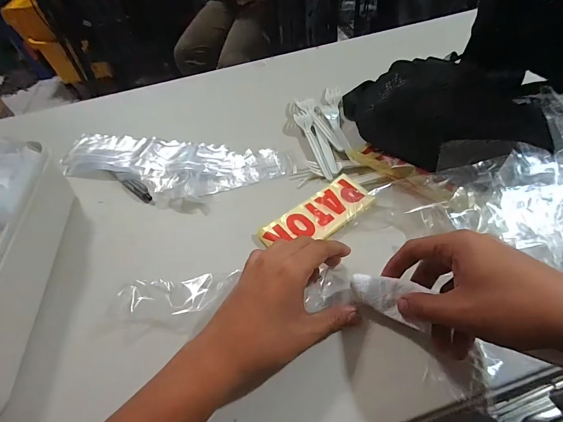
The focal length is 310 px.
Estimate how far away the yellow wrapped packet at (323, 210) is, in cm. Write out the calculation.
Edge pixels: (266, 247), (359, 184)
Physical size ≈ 12.3 cm
Size in pixels = √((359 − 266)² + (247 − 184)²) = 112 px
Depth = focal length × physical size ÷ size in pixels = 310 × 12.3 ÷ 112 = 34.0 cm
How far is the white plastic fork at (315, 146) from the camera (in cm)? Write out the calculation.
Edge pixels: (299, 113), (334, 177)
Physical size ≈ 9.9 cm
Size in pixels = √((334 − 299)² + (177 − 113)²) = 73 px
Depth = focal length × physical size ÷ size in pixels = 310 × 9.9 ÷ 73 = 42.0 cm
